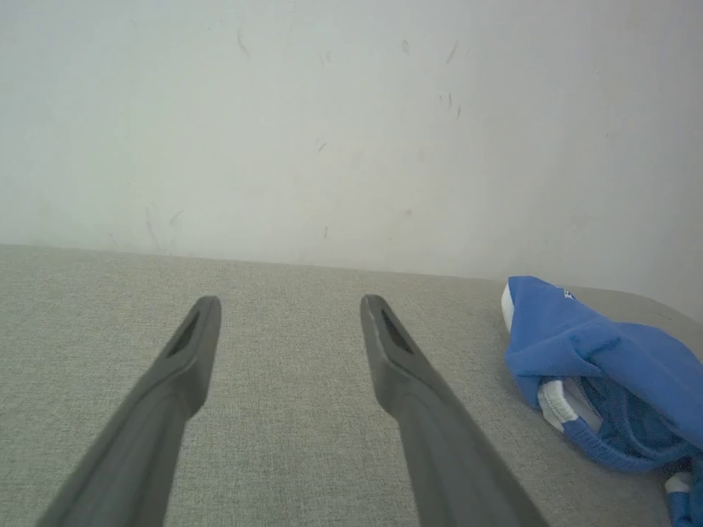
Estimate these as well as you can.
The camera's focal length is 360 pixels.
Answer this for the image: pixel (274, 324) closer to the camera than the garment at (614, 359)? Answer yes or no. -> No
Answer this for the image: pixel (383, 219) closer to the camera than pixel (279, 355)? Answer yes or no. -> No
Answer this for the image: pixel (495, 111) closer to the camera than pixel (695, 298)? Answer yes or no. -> Yes
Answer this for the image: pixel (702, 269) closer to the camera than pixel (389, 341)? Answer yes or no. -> No
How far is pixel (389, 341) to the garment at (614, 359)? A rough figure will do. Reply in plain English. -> Best guess: 208 millimeters.
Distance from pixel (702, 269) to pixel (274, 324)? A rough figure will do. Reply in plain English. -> 954 millimeters
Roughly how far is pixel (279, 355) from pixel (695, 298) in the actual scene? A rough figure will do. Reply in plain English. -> The distance is about 1009 millimeters.
